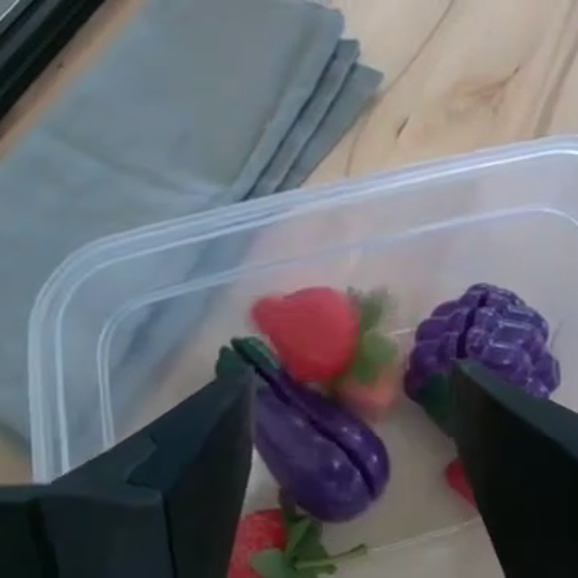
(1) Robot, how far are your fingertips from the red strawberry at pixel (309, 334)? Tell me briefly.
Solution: 7.1 cm from the fingertips.
